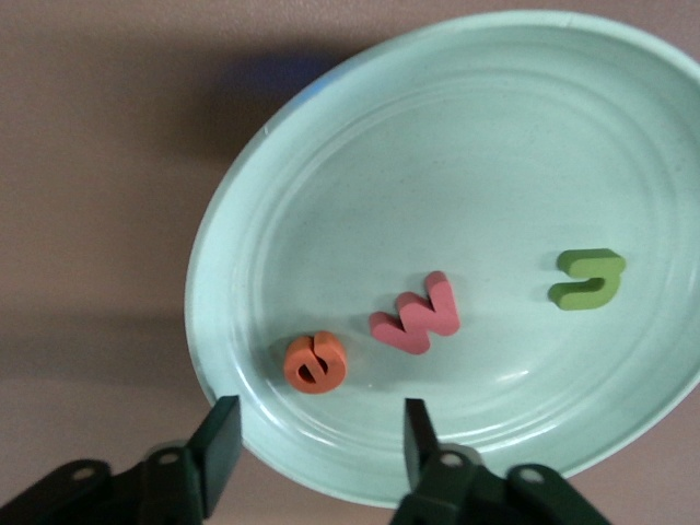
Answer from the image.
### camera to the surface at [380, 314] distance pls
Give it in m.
Depth: 0.168m.

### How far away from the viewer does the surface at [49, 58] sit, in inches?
Estimated at 4.9in.

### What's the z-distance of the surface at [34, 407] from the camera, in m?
It's about 0.186m away.

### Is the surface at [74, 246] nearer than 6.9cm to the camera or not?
no

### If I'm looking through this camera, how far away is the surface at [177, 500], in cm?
It's about 9.3cm away.

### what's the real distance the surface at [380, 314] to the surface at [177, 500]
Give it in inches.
I'd say 3.8in.

